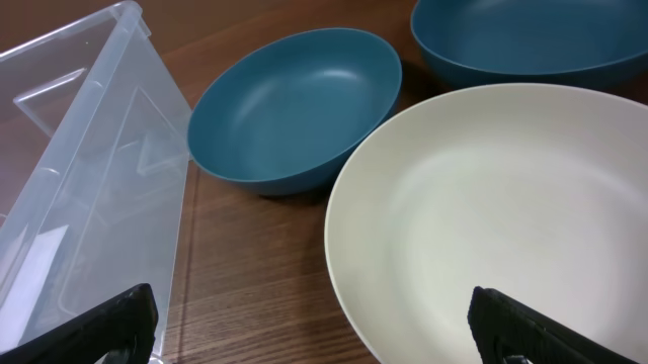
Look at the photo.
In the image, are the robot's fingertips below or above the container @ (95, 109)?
below

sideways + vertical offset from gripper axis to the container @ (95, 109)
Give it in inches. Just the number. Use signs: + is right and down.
(-5.6, -1.0)

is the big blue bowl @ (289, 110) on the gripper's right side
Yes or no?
no

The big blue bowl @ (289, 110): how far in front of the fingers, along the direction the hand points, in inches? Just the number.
10.9

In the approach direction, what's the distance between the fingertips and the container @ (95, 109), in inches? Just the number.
5.2

